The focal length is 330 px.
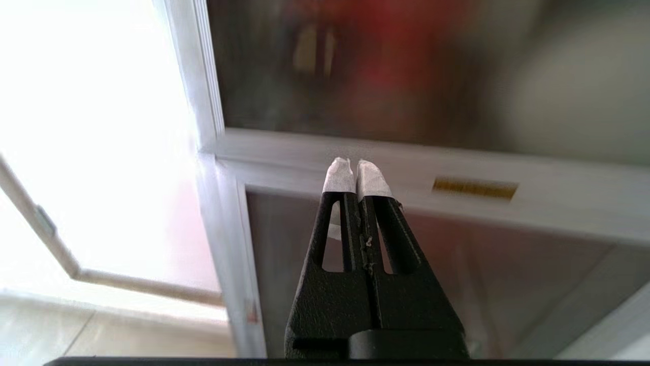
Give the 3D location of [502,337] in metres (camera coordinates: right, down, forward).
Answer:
(0.296, 0.255, 0.542)

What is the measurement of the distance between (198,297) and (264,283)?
606mm

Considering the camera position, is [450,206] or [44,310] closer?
[450,206]

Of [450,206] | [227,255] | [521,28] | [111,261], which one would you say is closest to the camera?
[521,28]

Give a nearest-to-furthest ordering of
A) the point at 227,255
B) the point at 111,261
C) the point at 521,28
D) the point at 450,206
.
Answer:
1. the point at 521,28
2. the point at 450,206
3. the point at 227,255
4. the point at 111,261

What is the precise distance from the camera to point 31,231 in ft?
2.980

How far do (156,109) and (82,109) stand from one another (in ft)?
0.549

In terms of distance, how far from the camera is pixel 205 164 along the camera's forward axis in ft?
1.312

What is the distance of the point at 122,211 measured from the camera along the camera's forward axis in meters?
0.840

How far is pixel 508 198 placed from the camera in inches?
14.05

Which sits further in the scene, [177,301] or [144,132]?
[177,301]

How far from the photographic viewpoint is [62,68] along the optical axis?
602 mm

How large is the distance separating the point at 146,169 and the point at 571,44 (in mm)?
766

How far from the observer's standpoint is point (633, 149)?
0.313 meters

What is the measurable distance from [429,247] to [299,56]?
0.930 ft

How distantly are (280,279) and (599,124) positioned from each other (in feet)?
1.487

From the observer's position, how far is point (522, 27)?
0.269 metres

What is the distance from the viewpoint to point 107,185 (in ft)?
2.576

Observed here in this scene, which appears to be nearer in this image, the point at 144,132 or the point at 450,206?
the point at 450,206

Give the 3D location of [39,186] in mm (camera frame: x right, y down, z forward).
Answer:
(-730, 3, 829)

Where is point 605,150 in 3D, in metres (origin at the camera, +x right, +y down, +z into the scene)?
(0.275, -0.034, 0.318)

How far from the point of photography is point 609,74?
10.96 inches

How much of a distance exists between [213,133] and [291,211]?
137 millimetres
